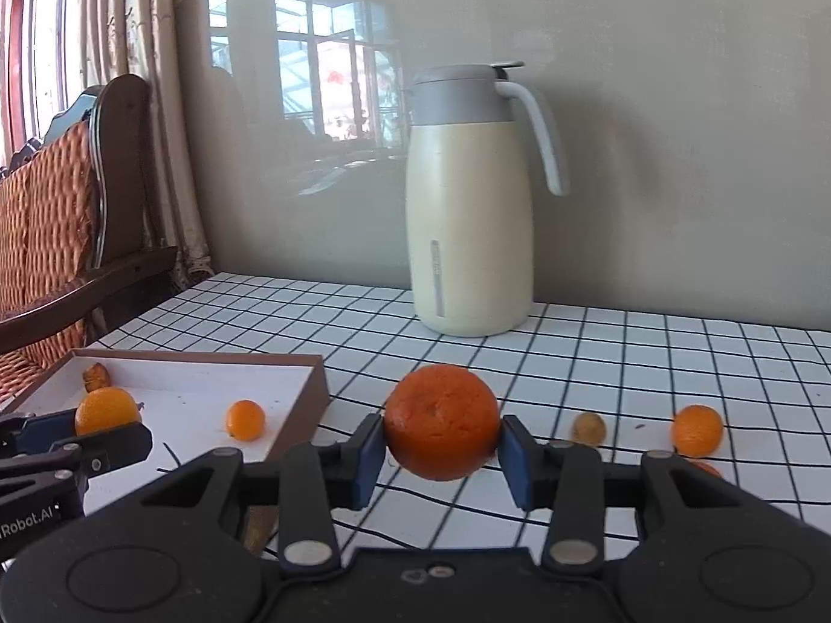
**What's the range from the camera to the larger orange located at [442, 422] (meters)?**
0.128 meters

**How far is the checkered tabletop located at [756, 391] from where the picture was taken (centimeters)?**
32.9 centimeters

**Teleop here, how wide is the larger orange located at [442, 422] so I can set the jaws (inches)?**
1.4 inches

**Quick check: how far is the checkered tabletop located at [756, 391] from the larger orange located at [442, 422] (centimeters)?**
34.7 centimeters

